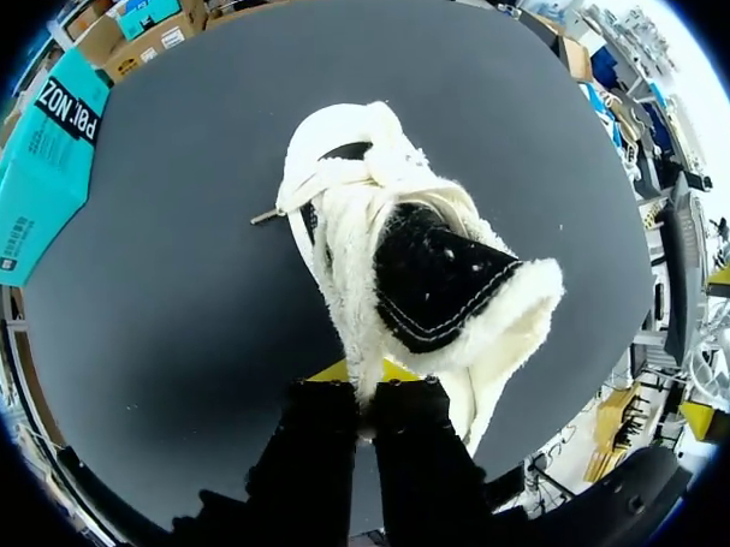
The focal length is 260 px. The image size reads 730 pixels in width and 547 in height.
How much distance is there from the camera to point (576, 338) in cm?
20.6

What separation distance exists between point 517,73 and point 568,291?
30.6cm

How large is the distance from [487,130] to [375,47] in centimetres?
15.8

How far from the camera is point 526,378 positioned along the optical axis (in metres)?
0.195

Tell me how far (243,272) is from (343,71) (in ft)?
0.700

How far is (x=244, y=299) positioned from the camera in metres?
0.173

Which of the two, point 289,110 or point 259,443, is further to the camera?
point 289,110

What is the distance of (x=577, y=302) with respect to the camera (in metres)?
0.208

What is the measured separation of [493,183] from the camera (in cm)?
20.3

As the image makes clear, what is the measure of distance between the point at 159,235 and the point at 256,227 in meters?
0.099

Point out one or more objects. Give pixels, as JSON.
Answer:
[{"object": "shoe", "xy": [401, 259]}]

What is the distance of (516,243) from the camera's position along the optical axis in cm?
20.1

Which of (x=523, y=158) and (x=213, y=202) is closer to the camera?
(x=213, y=202)

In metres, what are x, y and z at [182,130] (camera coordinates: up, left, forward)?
(0.140, 0.183, 0.174)

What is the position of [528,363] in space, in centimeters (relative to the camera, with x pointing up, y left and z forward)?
(-8.8, -15.6, 19.6)

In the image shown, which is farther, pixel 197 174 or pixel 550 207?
pixel 550 207

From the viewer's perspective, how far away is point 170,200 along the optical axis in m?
0.169

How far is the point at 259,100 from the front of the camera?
0.602 feet
